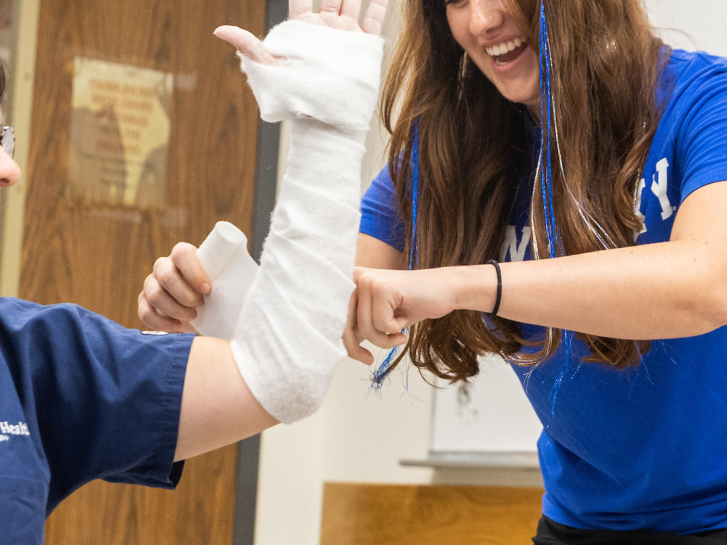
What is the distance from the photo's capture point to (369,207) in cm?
177

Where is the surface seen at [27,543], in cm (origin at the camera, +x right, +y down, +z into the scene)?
(-30, 24, 121)

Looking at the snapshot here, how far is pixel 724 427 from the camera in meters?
1.46

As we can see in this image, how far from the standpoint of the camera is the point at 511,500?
9.36 feet

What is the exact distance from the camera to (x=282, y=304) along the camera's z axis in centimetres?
133

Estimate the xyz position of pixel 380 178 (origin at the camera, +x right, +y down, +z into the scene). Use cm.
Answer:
(2, -12, 179)

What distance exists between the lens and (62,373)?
4.39 feet

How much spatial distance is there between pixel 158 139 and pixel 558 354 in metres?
2.06

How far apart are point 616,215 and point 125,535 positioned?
2.12 meters

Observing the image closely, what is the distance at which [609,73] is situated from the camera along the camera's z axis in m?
1.49

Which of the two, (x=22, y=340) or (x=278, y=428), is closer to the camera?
(x=22, y=340)

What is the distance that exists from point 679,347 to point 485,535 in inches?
59.6

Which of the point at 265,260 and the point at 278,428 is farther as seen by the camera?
the point at 278,428

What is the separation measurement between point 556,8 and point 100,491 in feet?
7.00

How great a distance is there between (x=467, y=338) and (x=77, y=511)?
1.87 metres

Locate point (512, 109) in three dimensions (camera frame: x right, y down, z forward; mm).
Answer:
(181, -198, 1680)

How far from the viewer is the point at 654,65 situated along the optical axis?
1.52 metres

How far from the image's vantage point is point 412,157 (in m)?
1.71

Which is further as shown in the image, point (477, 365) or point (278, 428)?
point (278, 428)

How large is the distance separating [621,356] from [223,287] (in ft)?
1.40

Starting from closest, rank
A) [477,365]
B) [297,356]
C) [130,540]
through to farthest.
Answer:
[297,356]
[477,365]
[130,540]

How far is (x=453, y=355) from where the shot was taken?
1.66m

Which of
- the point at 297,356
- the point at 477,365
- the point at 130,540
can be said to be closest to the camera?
the point at 297,356
